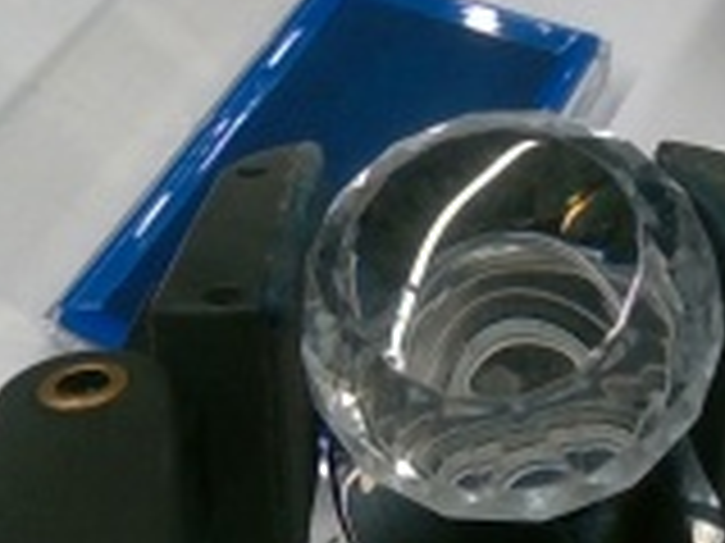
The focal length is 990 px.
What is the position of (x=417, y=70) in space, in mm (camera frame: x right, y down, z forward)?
(15, -53, 265)

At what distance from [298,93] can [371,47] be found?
0.080 ft

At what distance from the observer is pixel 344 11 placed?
281 mm

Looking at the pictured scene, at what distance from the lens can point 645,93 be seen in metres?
0.266

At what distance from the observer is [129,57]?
306 millimetres

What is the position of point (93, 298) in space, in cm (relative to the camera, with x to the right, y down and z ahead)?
(-6.3, 0.7, 24.0)

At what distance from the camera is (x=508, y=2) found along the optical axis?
29.3 cm

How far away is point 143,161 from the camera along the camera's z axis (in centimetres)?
28.1

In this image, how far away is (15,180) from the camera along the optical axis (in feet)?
0.938

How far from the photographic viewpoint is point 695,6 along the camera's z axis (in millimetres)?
280

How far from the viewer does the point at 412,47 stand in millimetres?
270

